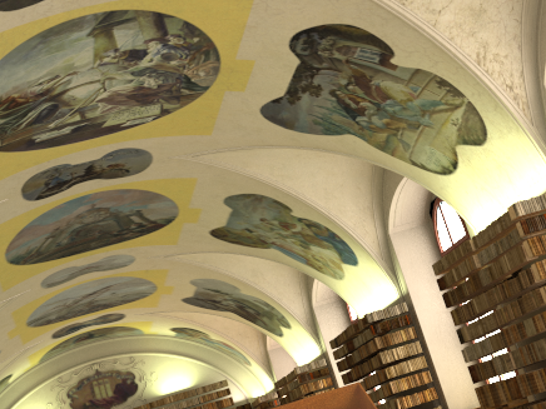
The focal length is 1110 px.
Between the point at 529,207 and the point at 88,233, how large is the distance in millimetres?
12060

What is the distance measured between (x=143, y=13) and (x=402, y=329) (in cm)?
1085

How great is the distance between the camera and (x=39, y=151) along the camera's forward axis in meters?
17.9

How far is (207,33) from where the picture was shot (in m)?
15.2

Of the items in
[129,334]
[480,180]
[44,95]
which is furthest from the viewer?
[129,334]

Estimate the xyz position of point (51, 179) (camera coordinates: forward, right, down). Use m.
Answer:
(19.58, -3.91, -0.44)

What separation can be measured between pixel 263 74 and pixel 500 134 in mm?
3559

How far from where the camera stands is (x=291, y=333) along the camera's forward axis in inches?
1237

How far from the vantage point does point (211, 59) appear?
52.6 feet

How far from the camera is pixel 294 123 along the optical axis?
18308mm

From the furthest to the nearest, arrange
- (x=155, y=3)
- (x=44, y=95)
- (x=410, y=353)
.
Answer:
1. (x=410, y=353)
2. (x=44, y=95)
3. (x=155, y=3)

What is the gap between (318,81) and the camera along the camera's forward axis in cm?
1664

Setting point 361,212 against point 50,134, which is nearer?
point 50,134

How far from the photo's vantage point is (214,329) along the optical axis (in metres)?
36.7

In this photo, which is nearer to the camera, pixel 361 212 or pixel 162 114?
pixel 162 114

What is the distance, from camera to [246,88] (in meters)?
17.1

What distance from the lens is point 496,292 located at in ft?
51.7

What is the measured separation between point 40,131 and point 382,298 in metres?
9.30

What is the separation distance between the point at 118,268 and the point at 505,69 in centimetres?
1540

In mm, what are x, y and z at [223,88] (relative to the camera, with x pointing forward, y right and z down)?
(17095, -761, -1771)

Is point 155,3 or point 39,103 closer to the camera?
point 155,3

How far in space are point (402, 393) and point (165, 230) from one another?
6418 mm

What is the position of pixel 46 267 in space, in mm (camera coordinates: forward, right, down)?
(25552, -5246, 1451)
